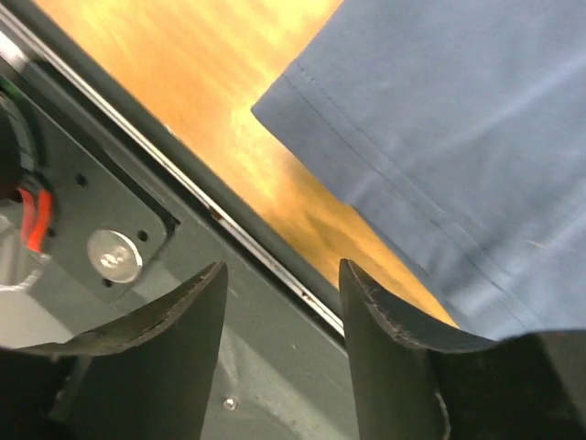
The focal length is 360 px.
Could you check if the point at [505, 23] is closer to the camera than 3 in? No.
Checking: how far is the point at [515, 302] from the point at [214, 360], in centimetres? 12.9 cm.
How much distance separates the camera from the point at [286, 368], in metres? 0.198 m.
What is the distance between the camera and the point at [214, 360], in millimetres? 123 mm.
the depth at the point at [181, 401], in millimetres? 88 mm.
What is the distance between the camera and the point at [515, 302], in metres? 0.157 m.
